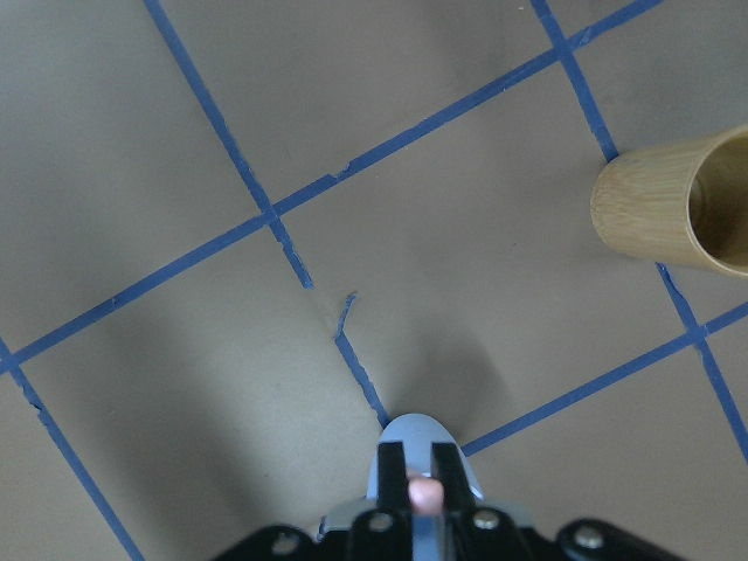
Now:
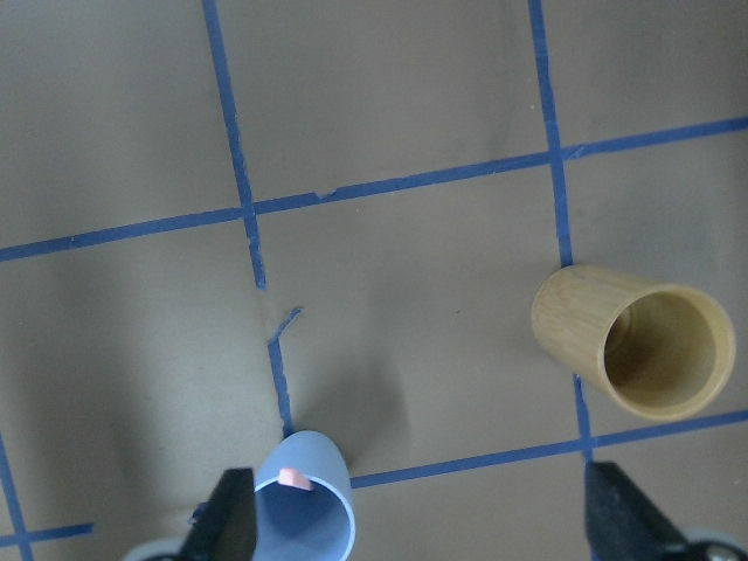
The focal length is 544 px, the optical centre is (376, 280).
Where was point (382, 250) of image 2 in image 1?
[416, 208]
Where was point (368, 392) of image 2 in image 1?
[450, 355]
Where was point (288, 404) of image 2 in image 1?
[375, 393]
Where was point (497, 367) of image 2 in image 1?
[574, 288]
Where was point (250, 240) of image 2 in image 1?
[282, 243]
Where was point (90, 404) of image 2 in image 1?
[185, 454]
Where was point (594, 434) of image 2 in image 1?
[701, 322]
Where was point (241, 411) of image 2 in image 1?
[331, 415]
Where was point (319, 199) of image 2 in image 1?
[336, 179]
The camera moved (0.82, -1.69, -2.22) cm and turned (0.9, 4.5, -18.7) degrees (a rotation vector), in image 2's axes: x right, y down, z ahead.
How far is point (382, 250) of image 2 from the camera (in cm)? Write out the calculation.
Match in image 1: (416, 208)
Lens distortion: small
Without the rotation = (416, 208) rotated by (-0.9, -4.5, 18.7) degrees = (393, 226)
Shift in y = 226 - 250 = -24 px
Pixels from centre = 226 - 280 = -54 px
Depth = (focal length * move down - pixels from centre * move ahead) / shift = (544 * (-1.69) - (-54) * (-2.22)) / (-24) = (-919.36 - 119.88) / (-24) = -1039.24 / (-24) = 43.3 cm
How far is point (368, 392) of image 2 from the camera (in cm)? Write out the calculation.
Match in image 1: (450, 355)
Lens distortion: small
Without the rotation = (450, 355) rotated by (-0.9, -4.5, 18.7) degrees = (379, 376)
Shift in y = 376 - 392 = -16 px
Pixels from centre = 376 - 280 = 96 px
Depth = (focal length * move down - pixels from centre * move ahead) / shift = (544 * (-1.69) - 96 * (-2.22)) / (-16) = (-919.36 - (-213.12)) / (-16) = -706.24 / (-16) = 44.1 cm
